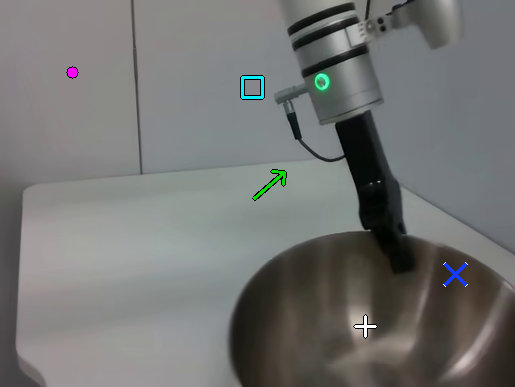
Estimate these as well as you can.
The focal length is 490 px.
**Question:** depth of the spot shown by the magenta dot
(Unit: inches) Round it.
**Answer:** 29

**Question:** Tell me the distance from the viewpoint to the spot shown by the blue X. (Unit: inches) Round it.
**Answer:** 17

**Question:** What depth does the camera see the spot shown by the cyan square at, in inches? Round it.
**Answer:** 34

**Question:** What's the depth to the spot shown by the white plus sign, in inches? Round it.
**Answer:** 18

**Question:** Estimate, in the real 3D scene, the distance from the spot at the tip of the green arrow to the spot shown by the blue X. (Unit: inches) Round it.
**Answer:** 19

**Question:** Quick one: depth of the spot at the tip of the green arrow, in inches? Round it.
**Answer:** 35

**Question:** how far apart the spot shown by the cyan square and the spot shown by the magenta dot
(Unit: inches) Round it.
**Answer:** 11

